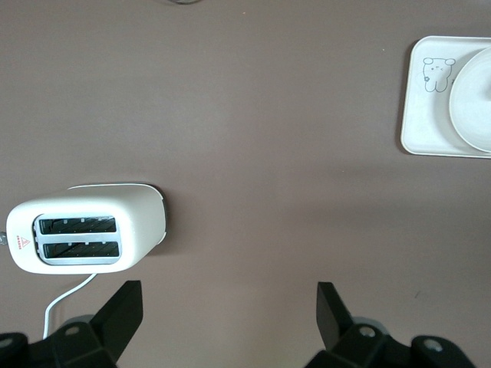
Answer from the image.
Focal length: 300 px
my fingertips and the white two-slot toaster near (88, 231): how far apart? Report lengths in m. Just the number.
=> 0.429
